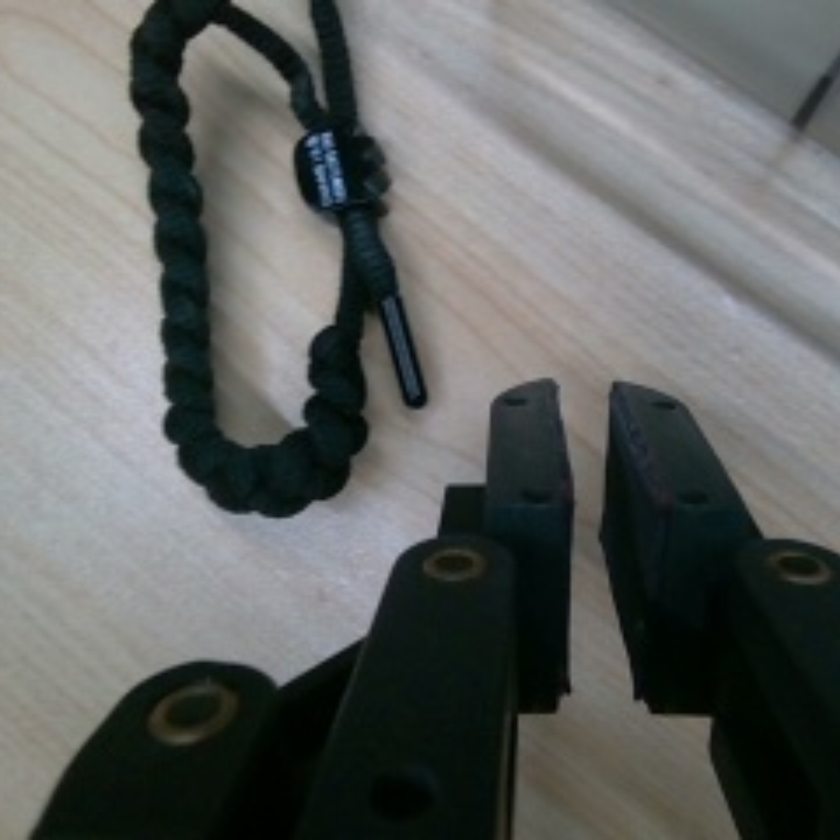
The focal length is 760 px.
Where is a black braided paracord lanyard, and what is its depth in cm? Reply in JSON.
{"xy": [267, 481], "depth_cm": 10.8}
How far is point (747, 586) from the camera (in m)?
0.068
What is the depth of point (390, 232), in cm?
12.7
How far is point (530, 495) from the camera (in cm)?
7.7
